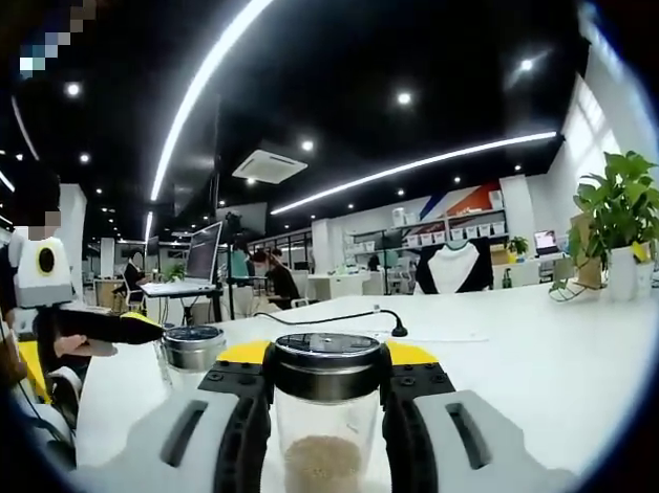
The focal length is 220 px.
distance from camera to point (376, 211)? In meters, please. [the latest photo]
5.7 m
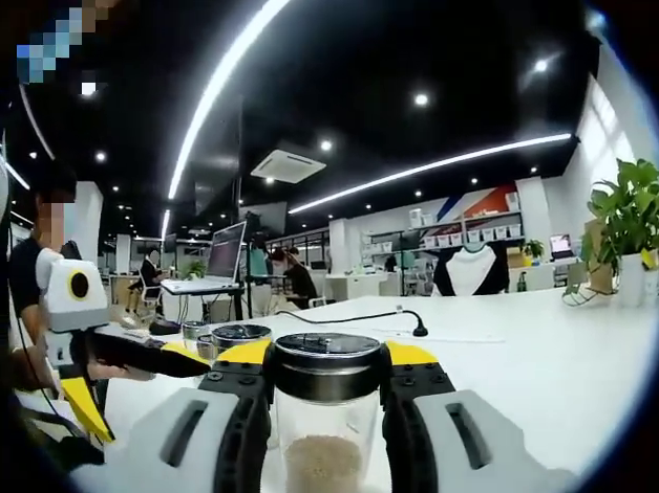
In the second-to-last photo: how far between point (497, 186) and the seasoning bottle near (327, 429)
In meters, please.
5.5 m
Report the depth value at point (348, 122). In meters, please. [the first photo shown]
2.7 m
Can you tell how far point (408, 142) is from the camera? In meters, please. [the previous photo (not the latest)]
3.3 m
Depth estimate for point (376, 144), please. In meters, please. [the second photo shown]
3.3 m
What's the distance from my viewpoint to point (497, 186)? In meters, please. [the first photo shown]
3.8 m
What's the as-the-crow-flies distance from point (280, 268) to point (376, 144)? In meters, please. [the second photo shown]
2.4 m
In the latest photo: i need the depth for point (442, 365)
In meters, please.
0.3 m
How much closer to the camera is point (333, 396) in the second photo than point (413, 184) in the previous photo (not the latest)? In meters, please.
5.0 m
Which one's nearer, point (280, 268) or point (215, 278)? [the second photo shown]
Point (215, 278)
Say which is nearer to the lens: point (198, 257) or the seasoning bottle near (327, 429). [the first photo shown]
The seasoning bottle near (327, 429)
